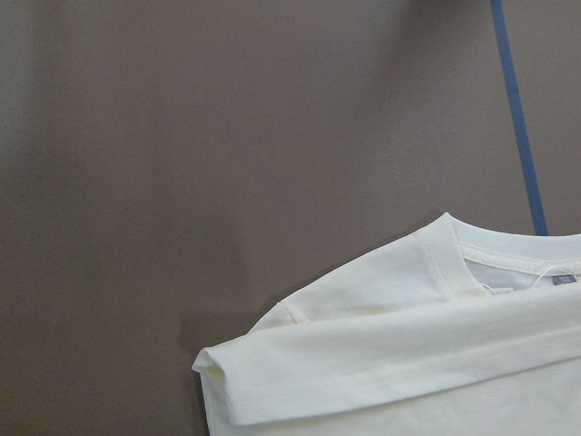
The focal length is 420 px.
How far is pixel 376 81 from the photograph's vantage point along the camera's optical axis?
0.322 m

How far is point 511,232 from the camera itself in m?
0.305

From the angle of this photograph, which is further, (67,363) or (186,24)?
(186,24)

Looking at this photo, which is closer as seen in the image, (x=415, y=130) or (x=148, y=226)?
(x=148, y=226)

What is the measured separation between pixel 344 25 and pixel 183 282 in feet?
0.752

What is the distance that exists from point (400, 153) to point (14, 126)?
0.269 m

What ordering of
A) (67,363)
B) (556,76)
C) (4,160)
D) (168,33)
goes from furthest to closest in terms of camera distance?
(556,76) > (168,33) > (4,160) > (67,363)

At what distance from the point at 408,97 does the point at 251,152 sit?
0.129m

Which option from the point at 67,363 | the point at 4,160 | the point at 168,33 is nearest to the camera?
the point at 67,363

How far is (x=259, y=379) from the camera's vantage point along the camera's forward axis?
258 mm

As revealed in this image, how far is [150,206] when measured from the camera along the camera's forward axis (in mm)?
282

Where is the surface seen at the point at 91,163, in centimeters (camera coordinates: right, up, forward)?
(-13.5, 3.9, 28.5)

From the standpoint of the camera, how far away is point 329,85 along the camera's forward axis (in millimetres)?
317

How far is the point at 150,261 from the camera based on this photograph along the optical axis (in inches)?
10.79

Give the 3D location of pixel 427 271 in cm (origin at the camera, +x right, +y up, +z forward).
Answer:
(9.3, -3.5, 28.9)

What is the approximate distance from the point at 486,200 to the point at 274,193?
0.508 feet

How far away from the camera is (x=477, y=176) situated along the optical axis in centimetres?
31.3

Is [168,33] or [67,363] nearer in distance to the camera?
[67,363]

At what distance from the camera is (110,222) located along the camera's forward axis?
0.277m

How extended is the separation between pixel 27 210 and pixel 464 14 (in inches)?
14.14

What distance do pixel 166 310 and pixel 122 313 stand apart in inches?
1.07

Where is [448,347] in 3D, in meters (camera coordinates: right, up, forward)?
(0.103, -0.083, 0.276)

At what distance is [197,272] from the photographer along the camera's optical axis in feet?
0.904
